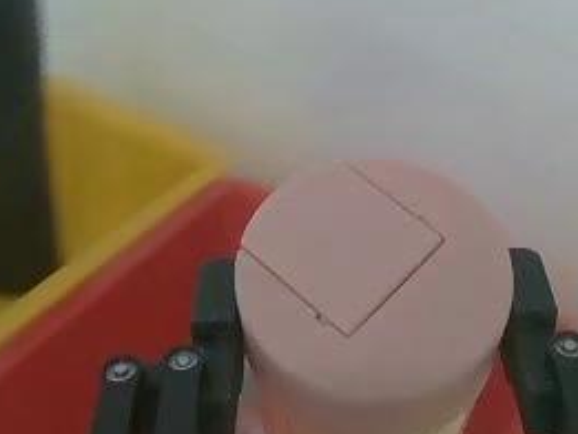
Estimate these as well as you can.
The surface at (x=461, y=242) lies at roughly 0.160 m from the camera.
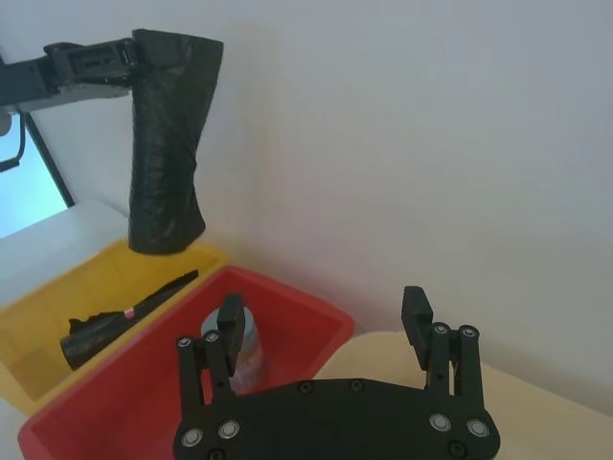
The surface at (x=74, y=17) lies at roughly 0.528 m from the camera.
